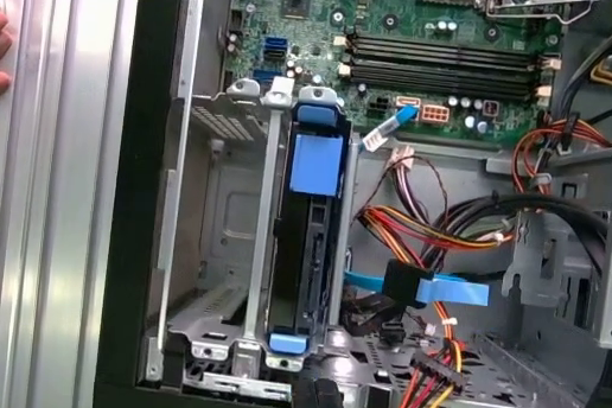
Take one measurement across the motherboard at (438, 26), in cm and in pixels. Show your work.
Real size ≈ 24.6 cm
Endpoints: (232, 6), (561, 38)
Apparent size = √((561 - 232)² + (38 - 6)²) = 331 px
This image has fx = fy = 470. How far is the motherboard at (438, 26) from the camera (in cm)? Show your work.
Distance from the camera = focal length × real size / apparent size = 470 × 24.6 / 331 = 34.9 cm
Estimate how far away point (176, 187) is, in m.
0.21
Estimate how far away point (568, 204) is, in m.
0.27
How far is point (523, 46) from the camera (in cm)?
34.4
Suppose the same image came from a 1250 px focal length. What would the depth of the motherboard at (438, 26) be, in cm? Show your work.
Distance from the camera = focal length × real size / apparent size = 1250 × 24.6 / 331 = 92.9 cm
